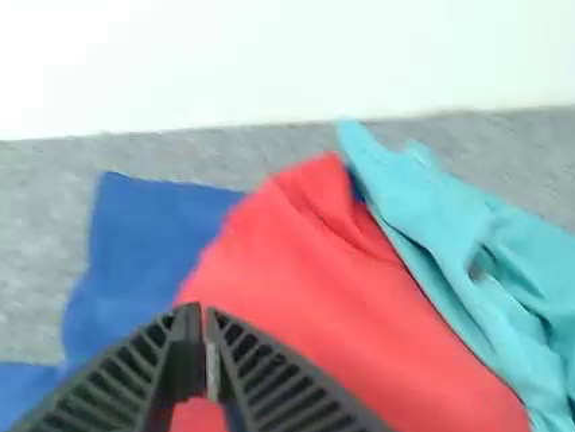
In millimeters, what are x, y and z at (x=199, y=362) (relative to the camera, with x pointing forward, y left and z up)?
(119, 17, -29)

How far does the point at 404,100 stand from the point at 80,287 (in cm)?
32.1

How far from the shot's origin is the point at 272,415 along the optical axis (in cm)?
9.6

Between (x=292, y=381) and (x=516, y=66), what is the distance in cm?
50.7

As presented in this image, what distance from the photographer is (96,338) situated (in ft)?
1.020

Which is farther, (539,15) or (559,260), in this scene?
(539,15)

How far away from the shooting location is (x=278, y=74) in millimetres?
485

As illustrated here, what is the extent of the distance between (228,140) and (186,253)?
0.129m

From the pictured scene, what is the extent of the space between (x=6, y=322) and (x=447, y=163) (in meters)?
0.349

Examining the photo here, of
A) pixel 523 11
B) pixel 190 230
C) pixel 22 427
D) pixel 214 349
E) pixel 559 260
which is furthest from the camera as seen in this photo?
pixel 523 11

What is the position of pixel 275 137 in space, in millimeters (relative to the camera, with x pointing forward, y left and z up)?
(501, 10, 64)

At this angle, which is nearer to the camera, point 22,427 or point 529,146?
point 22,427

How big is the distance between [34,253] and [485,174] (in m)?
0.345

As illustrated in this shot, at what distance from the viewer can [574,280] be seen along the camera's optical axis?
33.9 centimetres

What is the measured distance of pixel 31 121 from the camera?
0.455 meters

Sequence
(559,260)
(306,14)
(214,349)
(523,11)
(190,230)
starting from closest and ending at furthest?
(214,349) → (559,260) → (190,230) → (306,14) → (523,11)

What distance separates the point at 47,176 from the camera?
43.5cm

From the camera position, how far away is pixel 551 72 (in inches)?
21.98

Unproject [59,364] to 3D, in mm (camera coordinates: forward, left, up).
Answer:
(330, 127, -83)

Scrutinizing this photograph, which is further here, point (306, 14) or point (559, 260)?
point (306, 14)

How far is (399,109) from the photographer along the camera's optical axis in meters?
0.544

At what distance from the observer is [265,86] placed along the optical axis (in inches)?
19.27

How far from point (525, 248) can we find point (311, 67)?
0.225 meters
